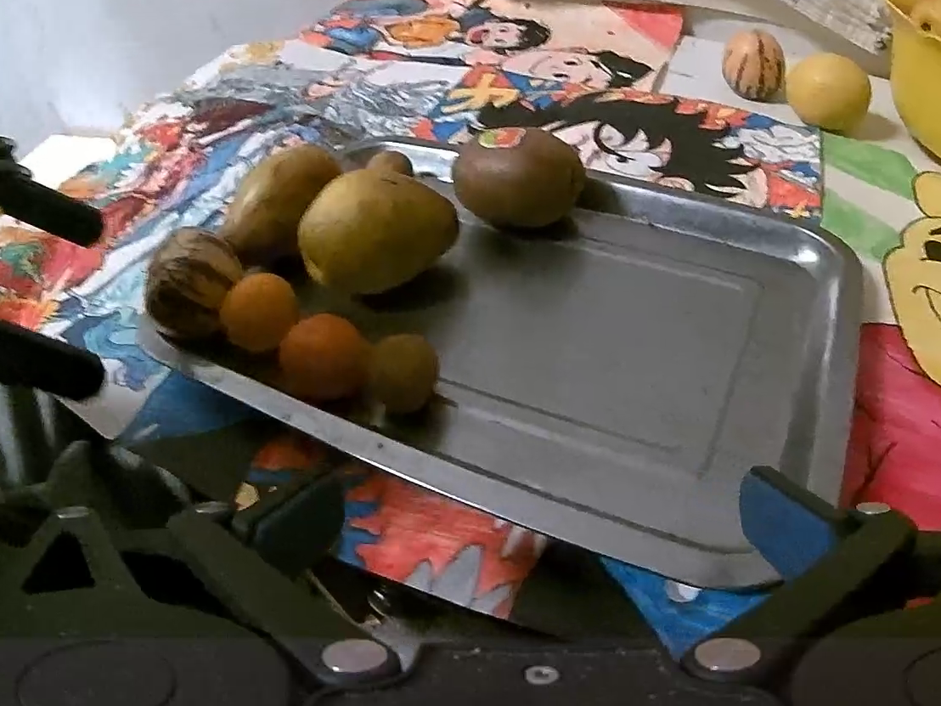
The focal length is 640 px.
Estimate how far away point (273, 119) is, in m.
0.416
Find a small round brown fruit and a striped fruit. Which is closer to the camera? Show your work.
Small round brown fruit: pixel (405, 369), depth ~ 22.5 cm
Striped fruit: pixel (754, 58), depth ~ 41.5 cm
Depths: 22.5 < 41.5
Closer to the camera: small round brown fruit
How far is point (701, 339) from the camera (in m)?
0.257
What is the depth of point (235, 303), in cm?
24.2
